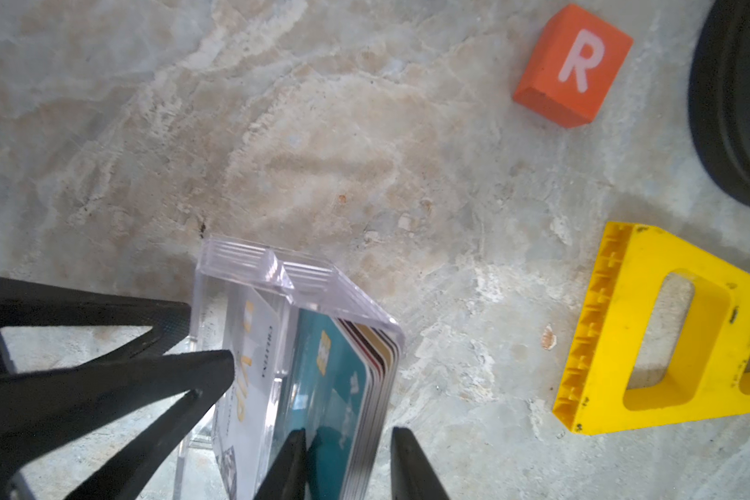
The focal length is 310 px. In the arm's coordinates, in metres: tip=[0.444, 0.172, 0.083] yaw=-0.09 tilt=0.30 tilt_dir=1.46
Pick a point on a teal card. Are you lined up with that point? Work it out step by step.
Teal card: pixel (339, 388)
Where the gripper would land: (346, 448)
Gap right in the image ≈ -0.002 m
Gap up in the image ≈ 0.021 m
Image right, in the arm's axes = (cos(yaw), sin(yaw)) = (cos(-0.09), sin(-0.09)) = (0.996, -0.090)
Image up, in the arm's axes = (-sin(yaw), cos(yaw)) = (0.090, 0.996)
Move = gap right × image right + gap up × image up = -0.002 × (0.996, -0.090) + 0.021 × (0.090, 0.996) = (0.000, 0.021) m
New position = tip + move = (0.444, 0.172) + (0.000, 0.021) = (0.444, 0.193) m
Length of the move = √(0.000² + 0.021²) = 0.021 m
Lined up (within 0.02 m)? 0.021 ≥ 0.02, so no
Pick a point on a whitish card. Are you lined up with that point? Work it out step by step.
Whitish card: pixel (253, 355)
Where the gripper would land: (346, 448)
Gap right in the image ≈ -0.036 m
Gap up in the image ≈ 0.016 m
Image right, in the arm's axes = (cos(yaw), sin(yaw)) = (cos(-0.09), sin(-0.09)) = (0.996, -0.090)
Image up, in the arm's axes = (-sin(yaw), cos(yaw)) = (0.090, 0.996)
Move = gap right × image right + gap up × image up = -0.036 × (0.996, -0.090) + 0.016 × (0.090, 0.996) = (-0.034, 0.019) m
New position = tip + move = (0.444, 0.172) + (-0.034, 0.019) = (0.410, 0.191) m
Length of the move = √((-0.034)² + 0.019²) = 0.039 m
Lined up (within 0.02 m)? 0.039 ≥ 0.02, so no
